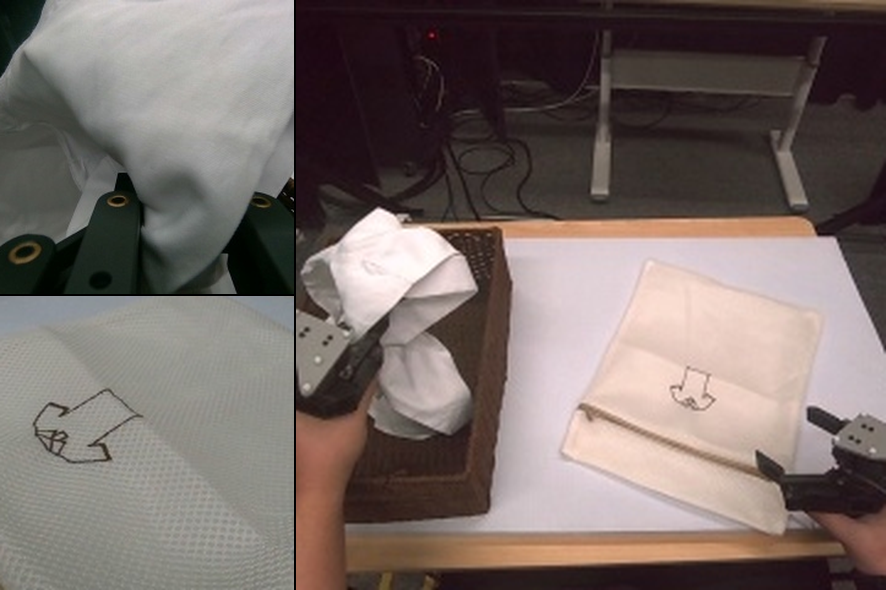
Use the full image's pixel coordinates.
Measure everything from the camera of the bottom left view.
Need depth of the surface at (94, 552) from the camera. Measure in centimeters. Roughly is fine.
Looks like 17 centimeters.

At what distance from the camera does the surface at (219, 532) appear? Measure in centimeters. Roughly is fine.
19 centimeters.

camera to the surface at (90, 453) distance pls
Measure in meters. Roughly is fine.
Approximately 0.22 meters.

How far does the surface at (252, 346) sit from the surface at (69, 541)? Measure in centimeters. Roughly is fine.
Roughly 23 centimeters in a straight line.

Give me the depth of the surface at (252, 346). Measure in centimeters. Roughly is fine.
That's 34 centimeters.

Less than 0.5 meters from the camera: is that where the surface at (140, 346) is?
Yes

